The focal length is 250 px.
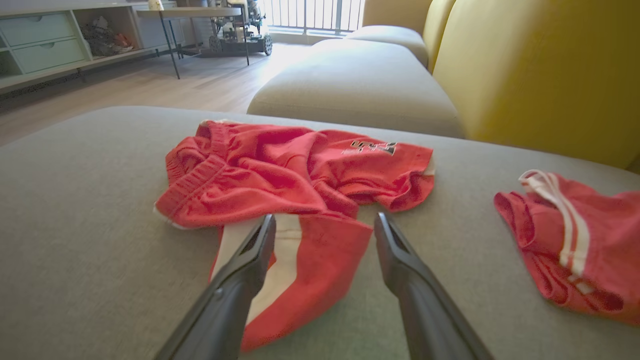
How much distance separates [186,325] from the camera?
0.198ft

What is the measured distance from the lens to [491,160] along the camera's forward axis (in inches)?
13.00

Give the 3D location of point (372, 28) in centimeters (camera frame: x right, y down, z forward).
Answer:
(39.8, -116.1, 187.2)

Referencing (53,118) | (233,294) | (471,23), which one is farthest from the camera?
(53,118)

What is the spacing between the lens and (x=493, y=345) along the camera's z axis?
149mm

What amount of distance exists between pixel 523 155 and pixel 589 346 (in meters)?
0.278

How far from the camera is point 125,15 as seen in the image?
5.833ft

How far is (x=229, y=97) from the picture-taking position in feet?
5.049

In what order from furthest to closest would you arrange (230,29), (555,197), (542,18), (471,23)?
1. (230,29)
2. (471,23)
3. (542,18)
4. (555,197)

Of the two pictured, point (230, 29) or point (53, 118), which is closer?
point (53, 118)

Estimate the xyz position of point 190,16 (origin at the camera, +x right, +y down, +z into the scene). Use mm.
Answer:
(-925, -1175, 1721)

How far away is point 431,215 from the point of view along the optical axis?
233mm

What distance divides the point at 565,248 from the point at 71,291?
370 mm

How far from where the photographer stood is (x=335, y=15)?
2.939 meters

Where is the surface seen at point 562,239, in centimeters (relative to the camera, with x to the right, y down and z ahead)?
(18.7, 4.5, 18.6)

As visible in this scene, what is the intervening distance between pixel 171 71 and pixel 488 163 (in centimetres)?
235.9

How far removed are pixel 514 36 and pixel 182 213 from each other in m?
0.628

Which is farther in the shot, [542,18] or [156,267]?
[542,18]

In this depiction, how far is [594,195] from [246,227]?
31.4 centimetres

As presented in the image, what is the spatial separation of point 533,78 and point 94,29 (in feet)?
8.678

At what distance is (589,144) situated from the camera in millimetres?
444

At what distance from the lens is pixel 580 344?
0.148m

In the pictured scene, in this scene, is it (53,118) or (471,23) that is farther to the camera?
(53,118)
